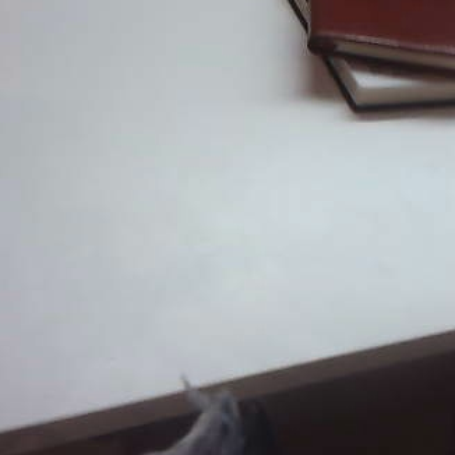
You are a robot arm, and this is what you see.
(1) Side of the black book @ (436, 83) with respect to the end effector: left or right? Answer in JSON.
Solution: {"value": "right"}
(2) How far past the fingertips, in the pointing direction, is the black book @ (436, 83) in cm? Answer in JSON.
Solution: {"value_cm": 41.1}
